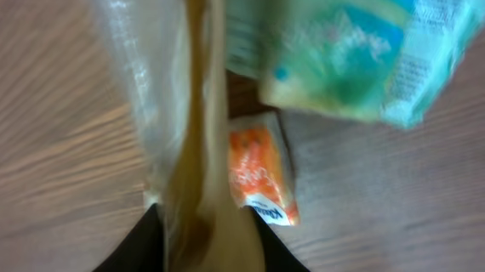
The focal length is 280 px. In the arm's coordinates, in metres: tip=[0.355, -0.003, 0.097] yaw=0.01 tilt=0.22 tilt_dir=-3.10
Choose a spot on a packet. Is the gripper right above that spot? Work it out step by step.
Packet: at (260, 175)
Going straight down, the gripper lands at: (245, 106)
Offset right in the picture ≈ 0.015 m
Offset up in the picture ≈ -0.033 m
Picture right, in the arm's axes = (cos(yaw), sin(yaw)) = (cos(0.01), sin(0.01)) = (1.000, 0.010)
Picture up, in the arm's axes = (-sin(yaw), cos(yaw)) = (-0.010, 1.000)
Move = offset right × picture right + offset up × picture up = 0.015 × (1.000, 0.010) + (-0.033) × (-0.010, 1.000) = (0.015, -0.033) m
New position = tip + move = (0.355, -0.003) + (0.015, -0.033) = (0.370, -0.036) m
Distance to move = √(0.015² + (-0.033)²) = 0.036 m
Lined up (within 0.02 m)? 0.036 ≥ 0.02, so no
